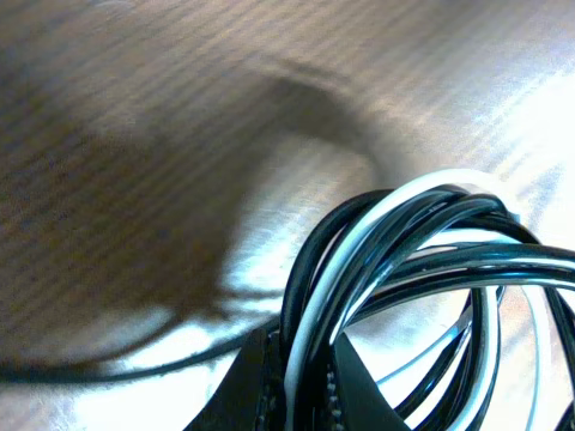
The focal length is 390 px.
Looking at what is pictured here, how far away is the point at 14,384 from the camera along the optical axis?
0.334ft

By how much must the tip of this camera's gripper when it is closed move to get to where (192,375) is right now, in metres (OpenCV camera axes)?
(-0.032, 0.016, 0.027)

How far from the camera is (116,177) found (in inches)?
4.16

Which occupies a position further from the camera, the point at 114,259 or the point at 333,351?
the point at 114,259

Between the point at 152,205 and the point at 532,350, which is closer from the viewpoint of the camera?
the point at 152,205

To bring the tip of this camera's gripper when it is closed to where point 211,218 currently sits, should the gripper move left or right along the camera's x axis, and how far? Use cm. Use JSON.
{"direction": "left", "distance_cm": 2.5}

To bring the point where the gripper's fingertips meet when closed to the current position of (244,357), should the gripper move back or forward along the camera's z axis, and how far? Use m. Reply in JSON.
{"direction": "back", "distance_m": 0.018}

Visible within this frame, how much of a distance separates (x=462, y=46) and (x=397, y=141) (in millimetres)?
50

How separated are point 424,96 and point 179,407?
13.9 centimetres

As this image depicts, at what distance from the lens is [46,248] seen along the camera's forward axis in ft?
0.33

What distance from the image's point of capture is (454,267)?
9.0cm

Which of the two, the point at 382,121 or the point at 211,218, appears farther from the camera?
the point at 382,121

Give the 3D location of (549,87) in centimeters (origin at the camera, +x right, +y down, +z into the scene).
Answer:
(12.4, -6.1, 17.8)

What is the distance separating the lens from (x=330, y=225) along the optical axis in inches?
3.72

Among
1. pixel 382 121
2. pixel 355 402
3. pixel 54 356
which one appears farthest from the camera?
pixel 382 121

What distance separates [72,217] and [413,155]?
0.382 ft

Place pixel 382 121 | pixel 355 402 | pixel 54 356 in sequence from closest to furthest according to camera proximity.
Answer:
pixel 355 402
pixel 54 356
pixel 382 121

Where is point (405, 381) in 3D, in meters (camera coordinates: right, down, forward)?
(0.049, 0.069, 0.159)

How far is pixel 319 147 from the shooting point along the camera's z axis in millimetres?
130

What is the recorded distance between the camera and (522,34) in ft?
0.55

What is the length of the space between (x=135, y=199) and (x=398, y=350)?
11.7cm

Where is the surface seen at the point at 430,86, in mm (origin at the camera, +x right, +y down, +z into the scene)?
(55, -50, 148)

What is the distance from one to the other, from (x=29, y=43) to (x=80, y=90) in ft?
0.05

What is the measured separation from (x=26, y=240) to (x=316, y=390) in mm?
80

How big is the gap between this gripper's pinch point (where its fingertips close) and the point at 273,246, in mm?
41

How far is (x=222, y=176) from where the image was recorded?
11.8 cm

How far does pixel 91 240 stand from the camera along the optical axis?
0.10 meters
